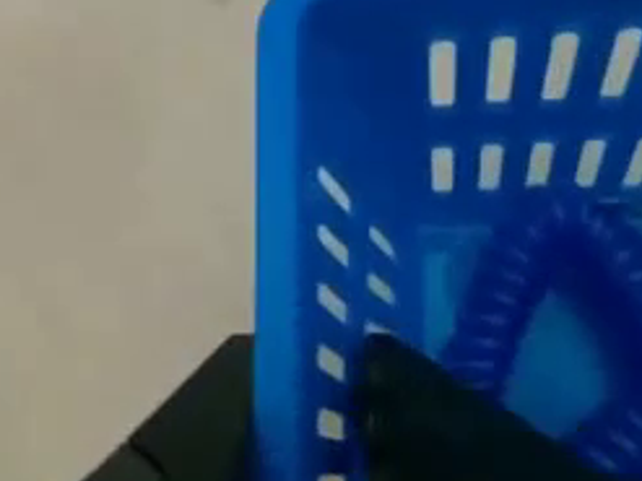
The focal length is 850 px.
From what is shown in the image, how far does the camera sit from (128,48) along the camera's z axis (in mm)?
159

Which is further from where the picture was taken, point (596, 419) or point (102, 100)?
point (102, 100)

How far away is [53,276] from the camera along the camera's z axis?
0.149 metres

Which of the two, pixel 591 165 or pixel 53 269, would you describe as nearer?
pixel 591 165

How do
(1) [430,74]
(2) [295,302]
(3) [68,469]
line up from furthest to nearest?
(3) [68,469] > (1) [430,74] > (2) [295,302]

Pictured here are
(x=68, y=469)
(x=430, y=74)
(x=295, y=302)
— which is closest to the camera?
(x=295, y=302)

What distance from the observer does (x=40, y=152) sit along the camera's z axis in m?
0.156

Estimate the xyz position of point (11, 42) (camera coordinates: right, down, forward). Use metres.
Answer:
(-0.062, -0.039, 0.163)

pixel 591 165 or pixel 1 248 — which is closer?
pixel 591 165

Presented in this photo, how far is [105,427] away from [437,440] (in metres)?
0.079

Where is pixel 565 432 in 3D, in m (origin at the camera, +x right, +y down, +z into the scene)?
(0.037, 0.029, 0.132)

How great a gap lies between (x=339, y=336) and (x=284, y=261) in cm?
1.6

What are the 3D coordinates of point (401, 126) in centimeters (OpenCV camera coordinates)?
(1.1, -1.6, 11.6)

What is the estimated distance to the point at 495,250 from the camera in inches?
5.22

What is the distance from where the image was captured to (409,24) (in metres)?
0.097

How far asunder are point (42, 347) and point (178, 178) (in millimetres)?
38

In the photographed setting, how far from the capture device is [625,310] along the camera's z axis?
0.128m

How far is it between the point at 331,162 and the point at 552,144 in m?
0.038

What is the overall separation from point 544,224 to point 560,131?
0.060 feet

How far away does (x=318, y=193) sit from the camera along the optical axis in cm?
9.3

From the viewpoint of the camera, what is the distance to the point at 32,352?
14.6 cm

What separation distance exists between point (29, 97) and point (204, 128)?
36 mm

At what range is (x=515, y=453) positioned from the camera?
75 millimetres
